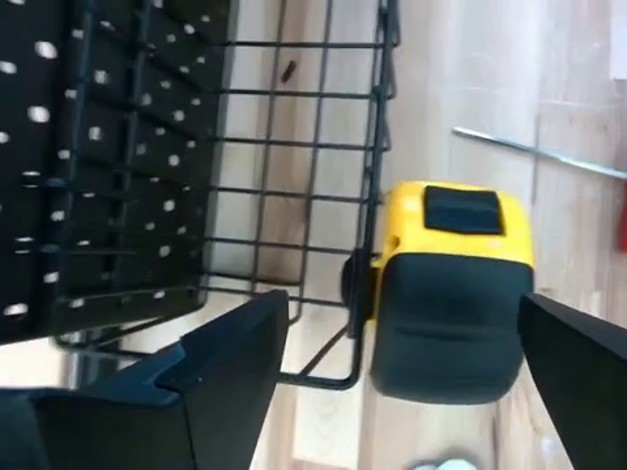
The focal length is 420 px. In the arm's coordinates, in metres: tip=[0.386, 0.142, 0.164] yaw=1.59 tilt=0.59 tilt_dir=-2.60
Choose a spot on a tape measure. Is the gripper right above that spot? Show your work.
Tape measure: at (451, 287)
Where the gripper would land: (419, 311)
Error right in the picture ≈ 0.009 m
Error up in the picture ≈ 0.007 m
Picture right, in the arm's axes = (cos(yaw), sin(yaw)) = (cos(1.59), sin(1.59)) = (-0.019, 1.000)
Picture up, in the arm's axes = (-sin(yaw), cos(yaw)) = (-1.000, -0.019)
Move = error right × picture right + error up × picture up = 0.009 × (-0.019, 1.000) + 0.007 × (-1.000, -0.019) = (-0.007, 0.009) m
Goal = tip + move = (0.386, 0.142) + (-0.007, 0.009) = (0.379, 0.151) m
Length of the move = √((-0.007)² + 0.009²) = 0.011 m
Lined up (within 0.02 m)? 0.011 < 0.02, so yes
